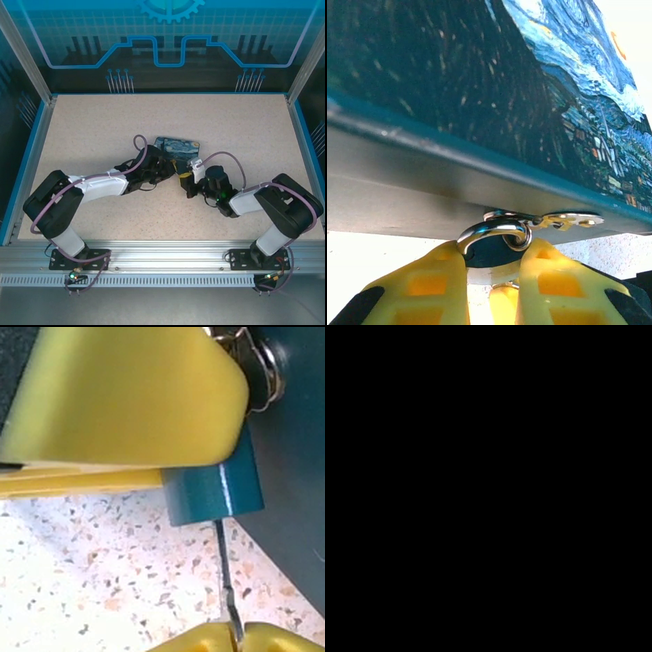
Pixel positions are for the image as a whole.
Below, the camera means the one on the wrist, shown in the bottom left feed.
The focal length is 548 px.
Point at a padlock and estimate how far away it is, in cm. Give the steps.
Pixel: (212, 490)
Edge pixels: (164, 483), (255, 466)
Size in pixels = sqrt((255 - 164)^2 + (483 - 466)^2) = 93 px
Actual size ≈ 1.6 cm
Distance from the camera = focal length * actual size / size in pixels = 548 * 1.6 / 93 = 9.4 cm
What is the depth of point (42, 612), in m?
0.178
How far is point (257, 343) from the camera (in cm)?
9.3
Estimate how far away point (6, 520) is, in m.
0.208
